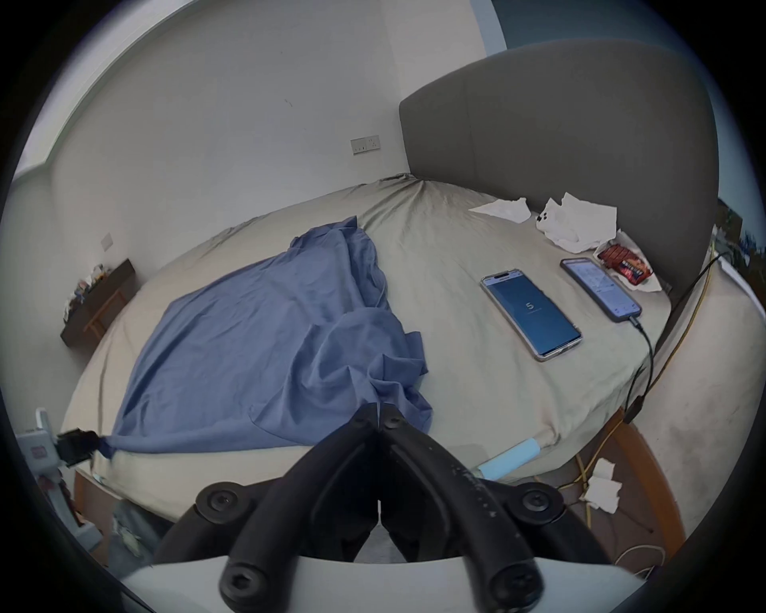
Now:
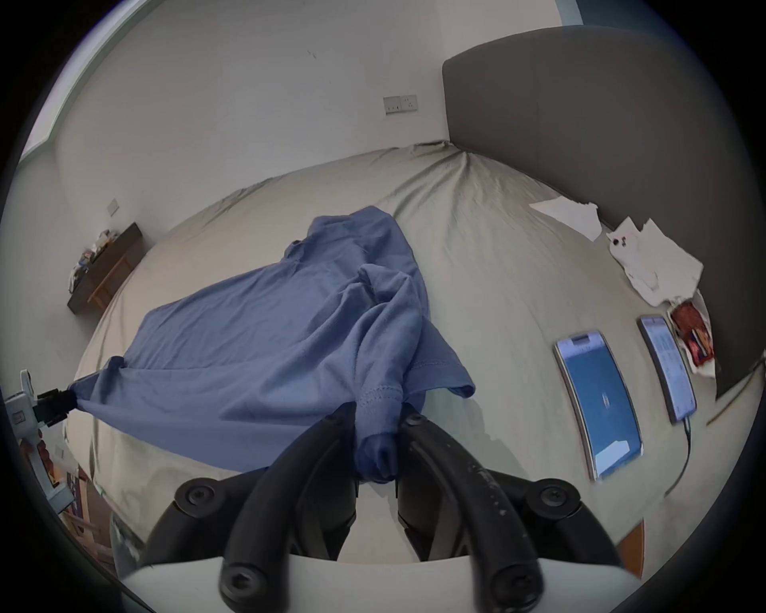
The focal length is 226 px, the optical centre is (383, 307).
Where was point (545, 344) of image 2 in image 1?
[473, 282]
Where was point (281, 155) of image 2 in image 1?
[265, 196]
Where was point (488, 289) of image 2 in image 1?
[430, 261]
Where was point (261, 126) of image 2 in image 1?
[246, 170]
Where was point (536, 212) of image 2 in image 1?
[473, 213]
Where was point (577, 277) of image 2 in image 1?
[501, 245]
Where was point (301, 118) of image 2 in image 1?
[280, 162]
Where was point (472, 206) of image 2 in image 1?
[423, 217]
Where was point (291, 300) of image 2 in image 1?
[291, 287]
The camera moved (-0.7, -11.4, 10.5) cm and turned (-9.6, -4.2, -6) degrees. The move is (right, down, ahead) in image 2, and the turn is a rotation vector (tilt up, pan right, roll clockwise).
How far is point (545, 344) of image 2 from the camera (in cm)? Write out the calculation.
Same point in image 1: (473, 282)
Lens distortion: too large to triangulate
Depth: about 20.1 cm
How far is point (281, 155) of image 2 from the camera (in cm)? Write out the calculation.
Same point in image 1: (265, 196)
Lens distortion: too large to triangulate
Depth: about 99.0 cm
